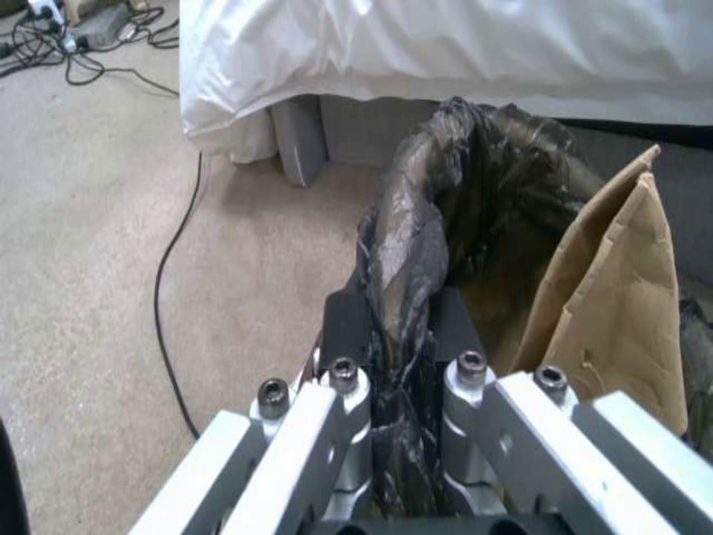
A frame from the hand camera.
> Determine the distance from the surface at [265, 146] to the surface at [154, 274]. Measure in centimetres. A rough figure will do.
32cm
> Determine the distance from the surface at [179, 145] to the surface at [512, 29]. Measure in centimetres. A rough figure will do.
91cm
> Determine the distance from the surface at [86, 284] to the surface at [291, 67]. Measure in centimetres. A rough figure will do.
56cm
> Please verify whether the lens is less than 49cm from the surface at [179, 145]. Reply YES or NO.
NO
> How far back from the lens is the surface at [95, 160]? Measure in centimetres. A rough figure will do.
103cm
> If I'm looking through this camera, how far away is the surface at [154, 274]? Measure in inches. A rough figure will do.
30in
